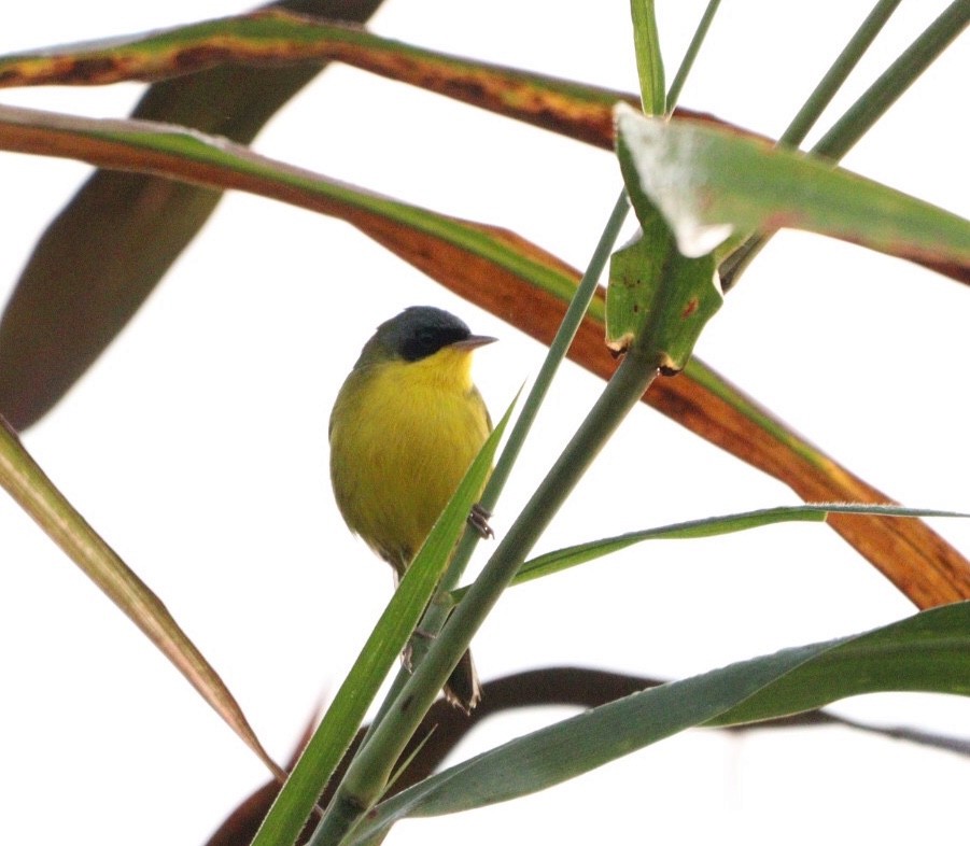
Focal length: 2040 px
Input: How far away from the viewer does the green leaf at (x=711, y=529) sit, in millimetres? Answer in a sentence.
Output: The green leaf at (x=711, y=529) appears at a camera distance of 629 millimetres.
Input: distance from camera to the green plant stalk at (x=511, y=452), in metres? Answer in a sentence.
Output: Seen from the camera, the green plant stalk at (x=511, y=452) lies at a depth of 0.594 metres.
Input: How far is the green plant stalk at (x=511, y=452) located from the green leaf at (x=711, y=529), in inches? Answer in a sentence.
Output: The vector from the green plant stalk at (x=511, y=452) to the green leaf at (x=711, y=529) has a length of 2.9 inches.
